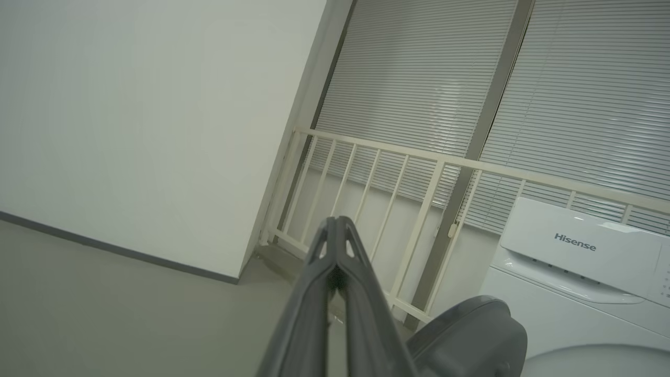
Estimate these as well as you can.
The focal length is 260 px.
Input: Can you tell how far pixel (555, 229) is from the camera? Answer in a sentence.
Output: Pixel (555, 229) sits about 47 centimetres away.
Input: So is pixel (555, 239) further from the camera than 20 centimetres, would you say?
Output: yep
Input: What's the distance between pixel (555, 239) and pixel (582, 234)? Tell me briefly.
Output: 4 centimetres
Input: Say the depth of pixel (582, 234). Tell me briefly.
Output: Approximately 45 centimetres.
Input: What depth does the camera see pixel (600, 236) at? Tell me briefly.
Output: Maybe 43 centimetres.
